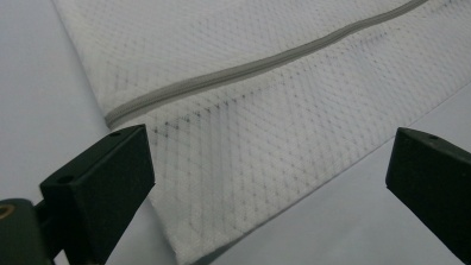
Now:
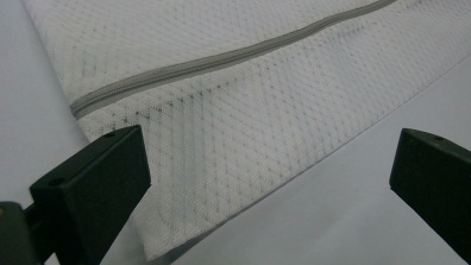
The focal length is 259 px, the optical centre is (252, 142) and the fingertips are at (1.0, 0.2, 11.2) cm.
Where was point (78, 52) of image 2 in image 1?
[111, 67]
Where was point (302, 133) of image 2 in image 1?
[328, 142]
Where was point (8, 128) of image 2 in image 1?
[49, 139]
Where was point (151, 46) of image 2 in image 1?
[178, 59]
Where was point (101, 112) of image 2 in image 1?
[133, 123]
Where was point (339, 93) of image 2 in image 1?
[364, 100]
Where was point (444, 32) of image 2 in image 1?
out of view
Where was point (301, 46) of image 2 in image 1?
[324, 55]
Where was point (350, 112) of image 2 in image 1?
[376, 119]
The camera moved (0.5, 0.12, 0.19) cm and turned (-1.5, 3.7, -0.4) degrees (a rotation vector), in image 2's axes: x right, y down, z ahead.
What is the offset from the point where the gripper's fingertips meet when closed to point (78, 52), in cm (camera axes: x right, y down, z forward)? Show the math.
Match in image 1: (111, 67)
Lens distortion: small
Corrected for the turn = (111, 67) rotated by (1.5, -3.7, 0.4) degrees = (88, 55)
Parallax in x = 88 - 78 = 10 px
Pixels from centre = 88 - 252 = -164 px
Depth = (focal length * move right - pixels from centre * move ahead) / parallax = (259 * 0.5 - (-164) * 0.19) / 10 = (129.5 - (-31.16)) / 10 = 160.66 / 10 = 16.1 cm
Right of the camera = (x - centre x) * depth / focal length = (78 - 252) * 16.1 / 259 = -10.8 cm
Down from the camera = (y - centre y) * depth / focal length = (52 - 142) * 16.1 / 259 = -5.6 cm
From the fingertips = (right, down, depth) - fingertips = (-10.8, -5.6, 16.1) - (1.0, 0.2, 11.2) = (-11.8, -5.8, 4.9) cm
Is that point where the fingertips would close? no
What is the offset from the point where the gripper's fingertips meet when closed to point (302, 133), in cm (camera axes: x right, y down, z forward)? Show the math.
Match in image 1: (328, 142)
Lens distortion: small
Corrected for the turn = (328, 142) rotated by (1.5, -3.7, 0.4) degrees = (310, 136)
Parallax in x = 310 - 302 = 8 px, too small to triangulate
Depth: about 15.7 cm
Right of the camera = (x - centre x) * depth / focal length = (302 - 252) * 15.7 / 259 = 3.0 cm
Down from the camera = (y - centre y) * depth / focal length = (133 - 142) * 15.7 / 259 = -0.5 cm
From the fingertips = (right, down, depth) - fingertips = (3.0, -0.5, 15.7) - (1.0, 0.2, 11.2) = (2.0, -0.7, 4.5) cm
Is that point where the fingertips would close? no
